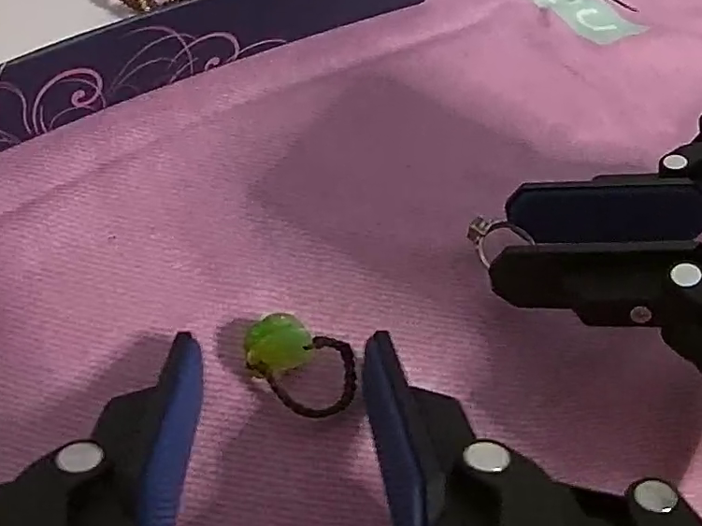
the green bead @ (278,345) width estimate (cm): 1.5
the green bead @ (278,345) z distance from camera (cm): 12.2
